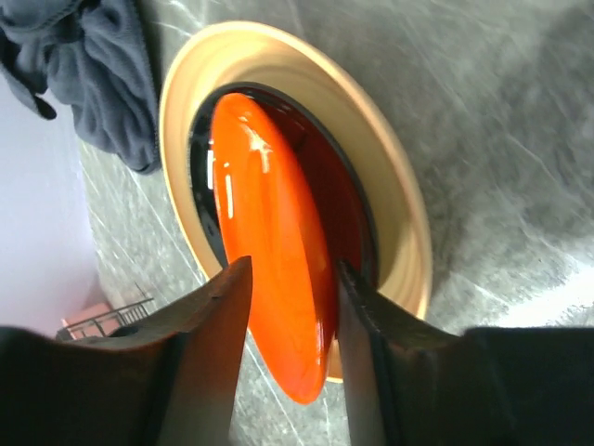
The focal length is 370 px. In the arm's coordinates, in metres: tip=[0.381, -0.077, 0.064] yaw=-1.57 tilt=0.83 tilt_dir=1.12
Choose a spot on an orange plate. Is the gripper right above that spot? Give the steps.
Orange plate: at (269, 218)
Going straight down, the gripper lands at: (290, 266)
Gap right in the image ≈ -0.012 m
Gap up in the image ≈ 0.018 m
Image right, in the arm's axes = (cos(yaw), sin(yaw)) = (cos(-1.57), sin(-1.57)) = (0.001, -1.000)
Image up, in the arm's axes = (-sin(yaw), cos(yaw)) = (1.000, 0.001)
Move = gap right × image right + gap up × image up = -0.012 × (0.001, -1.000) + 0.018 × (1.000, 0.001) = (0.018, 0.012) m
Target = tip + move = (0.381, -0.077) + (0.018, 0.012) = (0.399, -0.065) m
Distance to move = √(0.018² + 0.012²) = 0.022 m
Lined up (within 0.02 m)? 0.022 ≥ 0.02, so no
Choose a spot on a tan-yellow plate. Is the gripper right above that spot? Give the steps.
Tan-yellow plate: at (232, 51)
Going straight down, the gripper lands at: (290, 266)
Gap right in the image ≈ -0.077 m
Gap up in the image ≈ 0.072 m
Image right, in the arm's axes = (cos(yaw), sin(yaw)) = (cos(-1.57), sin(-1.57)) = (0.001, -1.000)
Image up, in the arm's axes = (-sin(yaw), cos(yaw)) = (1.000, 0.001)
Move = gap right × image right + gap up × image up = -0.077 × (0.001, -1.000) + 0.072 × (1.000, 0.001) = (0.072, 0.077) m
Target = tip + move = (0.381, -0.077) + (0.072, 0.077) = (0.453, 0.000) m
Distance to move = √(0.072² + 0.077²) = 0.105 m
Lined up (within 0.02 m)? 0.105 ≥ 0.02, so no
